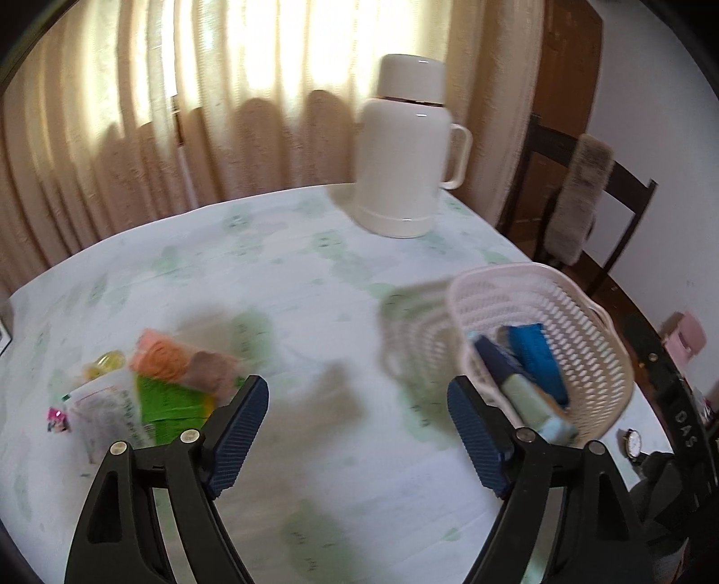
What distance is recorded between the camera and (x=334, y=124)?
0.754 meters

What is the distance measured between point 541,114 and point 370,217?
153.2 centimetres

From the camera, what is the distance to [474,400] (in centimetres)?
8.9

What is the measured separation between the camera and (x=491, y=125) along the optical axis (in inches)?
32.97

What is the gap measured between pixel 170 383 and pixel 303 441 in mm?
120

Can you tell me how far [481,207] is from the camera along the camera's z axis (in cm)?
108.4

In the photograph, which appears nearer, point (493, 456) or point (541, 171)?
point (493, 456)

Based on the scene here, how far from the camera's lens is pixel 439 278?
0.316 metres

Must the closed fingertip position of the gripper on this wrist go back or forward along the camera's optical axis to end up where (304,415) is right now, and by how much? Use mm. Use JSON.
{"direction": "forward", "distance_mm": 67}

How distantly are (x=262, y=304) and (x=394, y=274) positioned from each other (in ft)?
0.492

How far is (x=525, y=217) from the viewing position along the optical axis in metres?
1.664

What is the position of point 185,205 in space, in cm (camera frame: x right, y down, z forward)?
(-52.8, -30.4, 68.9)

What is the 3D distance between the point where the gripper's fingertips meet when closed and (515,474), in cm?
8.6

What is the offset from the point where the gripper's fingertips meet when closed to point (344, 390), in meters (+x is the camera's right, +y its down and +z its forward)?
(-0.011, 0.034, 0.085)

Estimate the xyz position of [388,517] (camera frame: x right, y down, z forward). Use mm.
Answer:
(21, 145, 147)

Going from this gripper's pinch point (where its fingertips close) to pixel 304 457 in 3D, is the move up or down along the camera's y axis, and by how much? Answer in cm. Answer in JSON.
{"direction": "down", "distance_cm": 7.4}

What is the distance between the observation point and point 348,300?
0.930 feet

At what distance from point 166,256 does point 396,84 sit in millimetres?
371

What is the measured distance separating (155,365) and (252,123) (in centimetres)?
78.2

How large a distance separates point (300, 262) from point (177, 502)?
295 mm

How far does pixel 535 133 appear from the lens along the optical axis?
54.6cm

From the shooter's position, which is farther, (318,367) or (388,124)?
(388,124)

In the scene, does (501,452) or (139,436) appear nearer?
(501,452)

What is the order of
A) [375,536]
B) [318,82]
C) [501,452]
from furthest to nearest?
[318,82], [375,536], [501,452]

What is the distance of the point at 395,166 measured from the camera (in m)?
0.304

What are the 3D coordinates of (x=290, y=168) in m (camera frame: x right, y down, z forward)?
(-0.208, -0.425, 0.767)

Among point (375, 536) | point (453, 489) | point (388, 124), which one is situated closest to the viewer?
point (375, 536)
